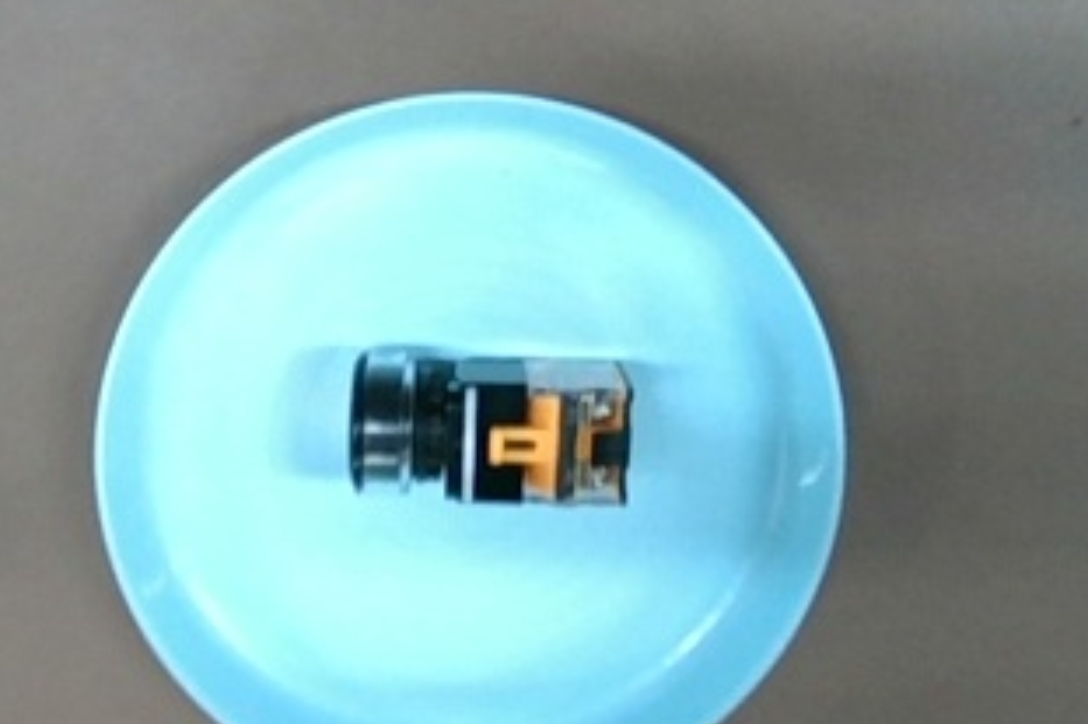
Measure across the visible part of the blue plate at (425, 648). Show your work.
True size: about 18.5 cm
Edges: (96, 452), (841, 452)
Apparent size = 841 - 96 = 745 px
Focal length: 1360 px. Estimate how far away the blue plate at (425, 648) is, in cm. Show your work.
Distance from the camera = focal length * true size / apparent size = 1360 * 18.5 / 745 = 33.8 cm
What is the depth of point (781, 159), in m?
0.334
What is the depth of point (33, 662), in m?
0.373
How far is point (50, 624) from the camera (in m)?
0.371
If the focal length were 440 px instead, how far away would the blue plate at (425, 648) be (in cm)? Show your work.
Distance from the camera = focal length * true size / apparent size = 440 * 18.5 / 745 = 10.9 cm
